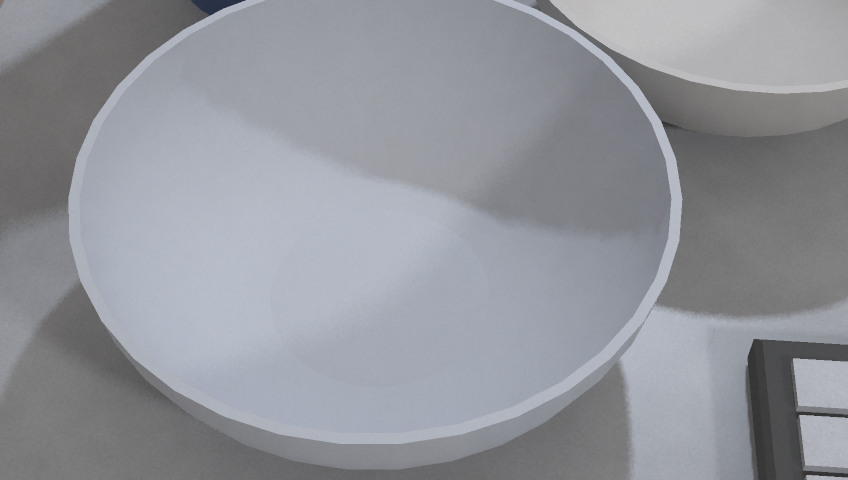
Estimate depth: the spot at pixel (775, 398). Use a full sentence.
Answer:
The distance from the camera to the spot at pixel (775, 398) is 39.2 cm.
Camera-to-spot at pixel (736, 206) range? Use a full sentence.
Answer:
The picture puts the spot at pixel (736, 206) at a depth of 45.5 cm.
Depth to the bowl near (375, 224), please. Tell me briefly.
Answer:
The depth of the bowl near (375, 224) is 44.4 cm.
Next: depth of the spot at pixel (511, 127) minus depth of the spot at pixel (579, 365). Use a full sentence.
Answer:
The depth of the spot at pixel (511, 127) minus the depth of the spot at pixel (579, 365) comes out to 6.1 cm.
